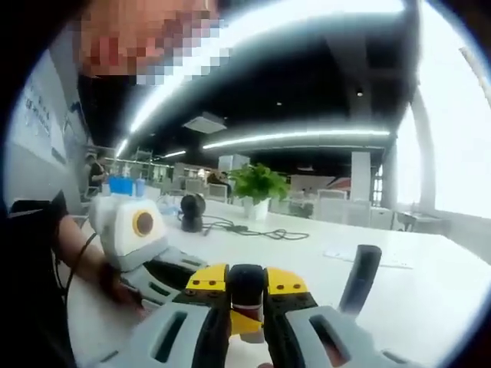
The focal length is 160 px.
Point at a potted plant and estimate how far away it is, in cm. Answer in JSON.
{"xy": [258, 184], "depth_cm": 85.5}
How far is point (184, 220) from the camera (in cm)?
55.5
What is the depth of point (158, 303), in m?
0.093
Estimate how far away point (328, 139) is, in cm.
391.3
